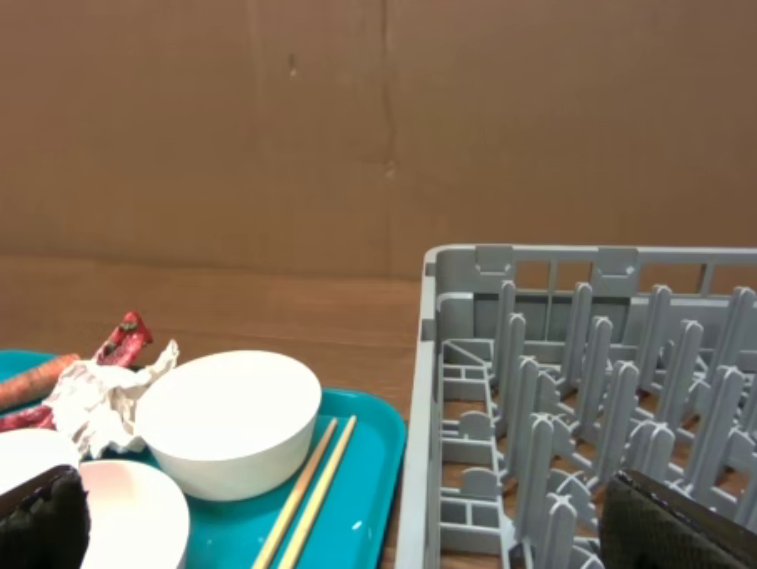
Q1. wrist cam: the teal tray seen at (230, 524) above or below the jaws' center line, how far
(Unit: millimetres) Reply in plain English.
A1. I'd say 181 mm down.

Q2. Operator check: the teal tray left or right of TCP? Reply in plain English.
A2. The answer is left.

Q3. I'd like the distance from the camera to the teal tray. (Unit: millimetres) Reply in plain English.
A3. Roughly 316 mm from the viewpoint.

